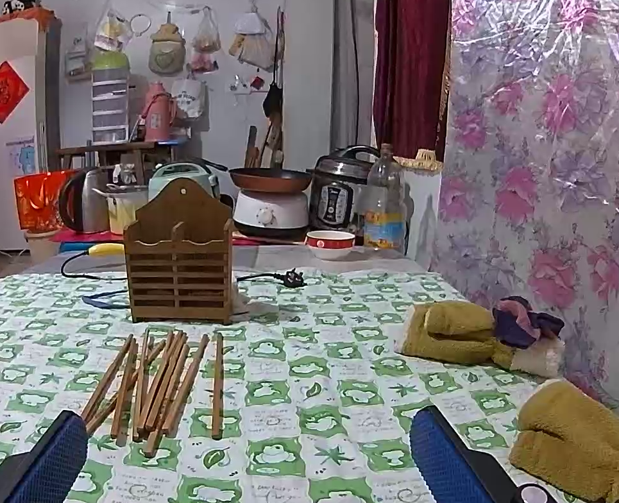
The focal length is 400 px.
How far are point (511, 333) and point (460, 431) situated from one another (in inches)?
5.96

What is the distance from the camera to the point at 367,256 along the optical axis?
1009mm

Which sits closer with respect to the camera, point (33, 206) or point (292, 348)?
point (292, 348)

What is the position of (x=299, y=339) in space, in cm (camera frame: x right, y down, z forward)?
(-1.2, 11.0, 49.2)

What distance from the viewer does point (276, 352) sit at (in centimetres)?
44.8

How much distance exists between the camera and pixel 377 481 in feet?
0.81

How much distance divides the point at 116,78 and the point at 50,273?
177.5 cm

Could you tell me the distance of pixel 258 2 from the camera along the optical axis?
2.28 m

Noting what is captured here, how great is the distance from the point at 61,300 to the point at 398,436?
55.3 cm

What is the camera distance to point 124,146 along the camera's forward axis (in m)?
2.11

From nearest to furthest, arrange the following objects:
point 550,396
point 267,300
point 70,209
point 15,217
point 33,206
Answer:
point 550,396 < point 267,300 < point 70,209 < point 33,206 < point 15,217

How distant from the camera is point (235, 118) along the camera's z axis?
2545 millimetres

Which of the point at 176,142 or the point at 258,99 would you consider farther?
the point at 258,99

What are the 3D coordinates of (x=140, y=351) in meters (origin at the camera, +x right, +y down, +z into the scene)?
(-0.197, 0.116, 0.423)

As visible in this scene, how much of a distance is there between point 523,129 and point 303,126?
1.97 m

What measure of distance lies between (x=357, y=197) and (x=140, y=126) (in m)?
1.70

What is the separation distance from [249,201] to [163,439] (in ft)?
2.97

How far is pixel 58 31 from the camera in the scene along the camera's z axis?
2104mm

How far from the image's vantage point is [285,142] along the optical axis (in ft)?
8.11

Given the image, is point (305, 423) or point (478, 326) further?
point (478, 326)

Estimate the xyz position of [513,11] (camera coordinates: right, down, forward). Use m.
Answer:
(0.390, -0.448, 0.559)

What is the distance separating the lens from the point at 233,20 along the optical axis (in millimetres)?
2311

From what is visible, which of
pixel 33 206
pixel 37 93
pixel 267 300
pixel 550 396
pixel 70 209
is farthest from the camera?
pixel 37 93
